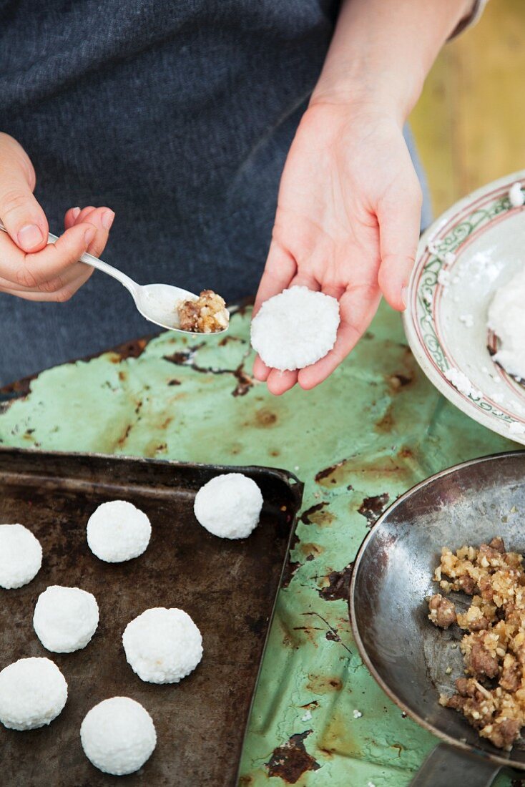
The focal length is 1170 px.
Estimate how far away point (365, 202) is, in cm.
74.1
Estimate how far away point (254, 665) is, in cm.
63.9
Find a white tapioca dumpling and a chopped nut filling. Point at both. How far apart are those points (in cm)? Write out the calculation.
White tapioca dumpling: at (118, 531), depth ~ 67.4 cm
Chopped nut filling: at (204, 313), depth ~ 74.0 cm
Difference in the image plane ~ 13.8 cm
Depth difference = 74.0 - 67.4 = 6.6 cm
Straight-line distance = sqrt(difference in the image plane**2 + depth difference**2) = sqrt(13.8**2 + 6.6**2) = 15.3 cm
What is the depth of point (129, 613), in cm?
67.2
